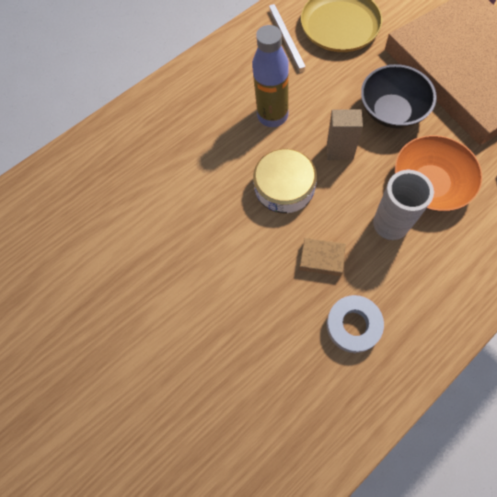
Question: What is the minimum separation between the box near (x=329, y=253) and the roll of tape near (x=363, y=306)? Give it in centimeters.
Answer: 3

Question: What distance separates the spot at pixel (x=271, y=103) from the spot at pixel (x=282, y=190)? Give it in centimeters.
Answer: 13

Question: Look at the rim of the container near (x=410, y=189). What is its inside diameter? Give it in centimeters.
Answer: 4

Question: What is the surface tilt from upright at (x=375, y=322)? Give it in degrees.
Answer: 90

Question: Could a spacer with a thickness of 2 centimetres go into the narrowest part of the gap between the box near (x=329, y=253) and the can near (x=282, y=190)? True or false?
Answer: true

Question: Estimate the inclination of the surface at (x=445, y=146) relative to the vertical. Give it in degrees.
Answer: 47

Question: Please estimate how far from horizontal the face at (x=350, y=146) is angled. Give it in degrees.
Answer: 90

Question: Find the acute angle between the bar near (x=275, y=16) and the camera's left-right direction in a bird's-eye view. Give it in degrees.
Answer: 71

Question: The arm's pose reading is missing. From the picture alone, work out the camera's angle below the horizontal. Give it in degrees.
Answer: 69

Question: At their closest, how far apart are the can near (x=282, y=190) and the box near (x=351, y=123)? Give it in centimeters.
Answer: 3

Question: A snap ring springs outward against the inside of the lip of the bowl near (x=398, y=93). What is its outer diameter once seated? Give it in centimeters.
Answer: 10

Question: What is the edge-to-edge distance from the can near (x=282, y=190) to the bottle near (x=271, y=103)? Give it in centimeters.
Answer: 6

